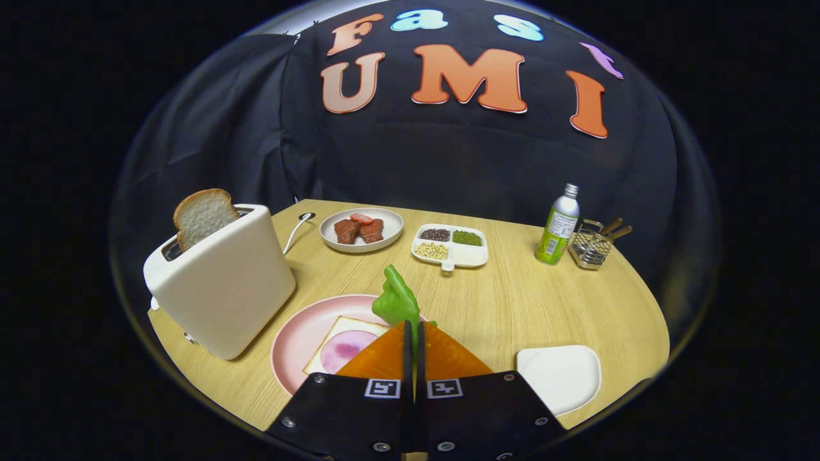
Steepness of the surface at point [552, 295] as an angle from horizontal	0°
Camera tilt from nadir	62°
